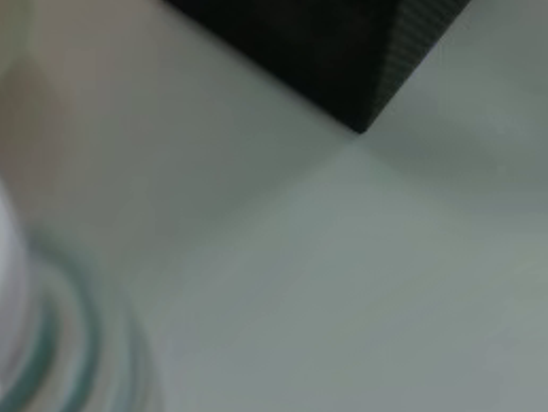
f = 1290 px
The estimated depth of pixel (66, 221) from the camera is 13 in.
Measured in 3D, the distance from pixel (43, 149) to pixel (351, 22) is 4 in.
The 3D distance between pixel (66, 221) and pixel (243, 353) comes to 2 in.
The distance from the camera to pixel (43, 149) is 14 in.
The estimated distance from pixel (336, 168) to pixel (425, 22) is 2 in.
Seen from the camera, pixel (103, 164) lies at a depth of 14 in.
